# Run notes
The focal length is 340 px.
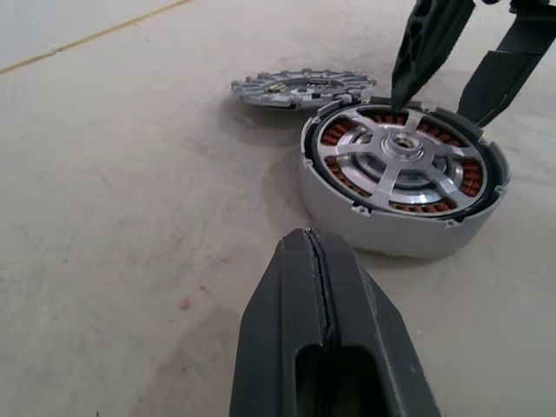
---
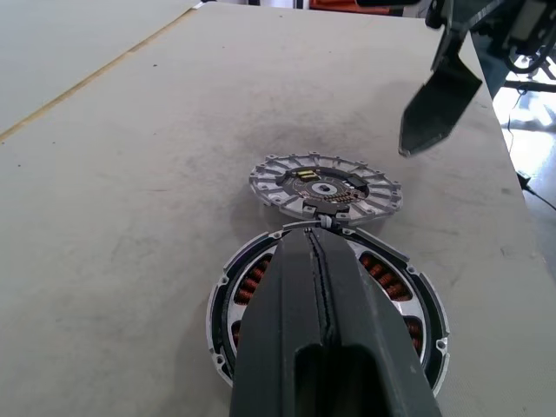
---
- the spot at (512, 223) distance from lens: 8.0 in
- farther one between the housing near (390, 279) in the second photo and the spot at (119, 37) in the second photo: the spot at (119, 37) in the second photo
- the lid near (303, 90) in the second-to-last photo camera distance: 8.4 in
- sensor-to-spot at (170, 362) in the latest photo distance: 5.6 in
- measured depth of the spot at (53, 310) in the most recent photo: 6.3 in
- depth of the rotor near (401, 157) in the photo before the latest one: 6.2 in
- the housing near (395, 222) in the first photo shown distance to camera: 5.3 in
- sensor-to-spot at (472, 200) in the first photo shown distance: 5.6 in
